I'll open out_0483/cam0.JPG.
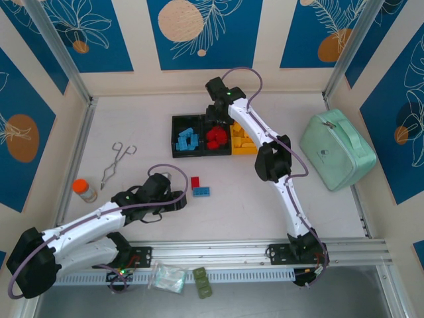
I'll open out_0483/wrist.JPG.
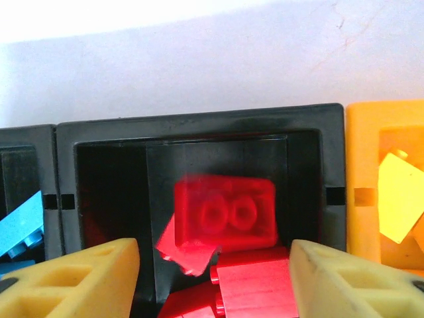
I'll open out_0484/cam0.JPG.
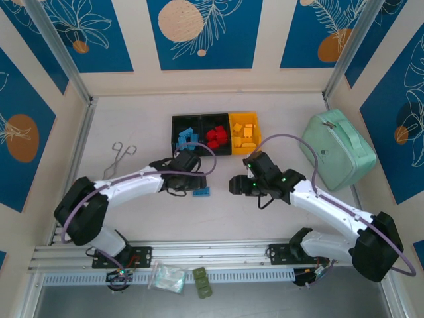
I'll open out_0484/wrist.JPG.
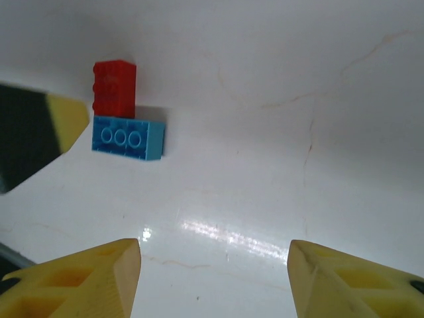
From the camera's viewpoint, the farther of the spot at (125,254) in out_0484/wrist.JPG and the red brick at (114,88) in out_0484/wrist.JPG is the red brick at (114,88) in out_0484/wrist.JPG.
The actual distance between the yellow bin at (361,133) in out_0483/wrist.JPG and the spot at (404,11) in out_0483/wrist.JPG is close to 12.2 centimeters.
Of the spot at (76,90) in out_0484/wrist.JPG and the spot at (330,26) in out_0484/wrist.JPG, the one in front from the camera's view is the spot at (330,26) in out_0484/wrist.JPG.
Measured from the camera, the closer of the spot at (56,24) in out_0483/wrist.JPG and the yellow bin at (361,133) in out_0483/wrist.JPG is the yellow bin at (361,133) in out_0483/wrist.JPG.
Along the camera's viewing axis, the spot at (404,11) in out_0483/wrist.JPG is 16.0 centimeters out.
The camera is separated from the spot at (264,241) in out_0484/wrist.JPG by 18.9 centimeters.
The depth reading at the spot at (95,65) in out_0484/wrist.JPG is 22.8 centimeters.
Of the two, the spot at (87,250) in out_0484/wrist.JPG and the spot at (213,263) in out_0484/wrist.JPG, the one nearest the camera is the spot at (87,250) in out_0484/wrist.JPG.
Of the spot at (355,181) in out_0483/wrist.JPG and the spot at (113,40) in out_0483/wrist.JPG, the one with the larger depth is the spot at (113,40) in out_0483/wrist.JPG.
